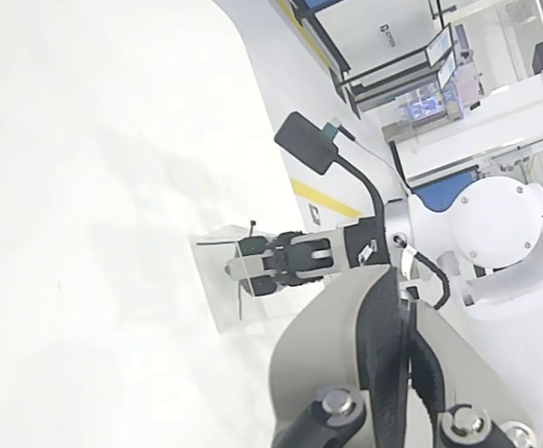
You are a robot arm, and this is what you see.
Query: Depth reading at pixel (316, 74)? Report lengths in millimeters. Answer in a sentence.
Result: That's 3121 mm.
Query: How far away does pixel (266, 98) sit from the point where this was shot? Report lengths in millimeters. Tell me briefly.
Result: Roughly 2295 mm from the viewpoint.
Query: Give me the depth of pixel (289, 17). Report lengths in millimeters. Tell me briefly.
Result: About 3023 mm from the camera.
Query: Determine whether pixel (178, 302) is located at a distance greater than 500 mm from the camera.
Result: No
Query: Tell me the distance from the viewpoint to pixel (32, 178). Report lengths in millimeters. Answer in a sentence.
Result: Pixel (32, 178) sits about 345 mm away.
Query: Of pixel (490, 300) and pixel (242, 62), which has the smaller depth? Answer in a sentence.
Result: Pixel (490, 300) is nearer.
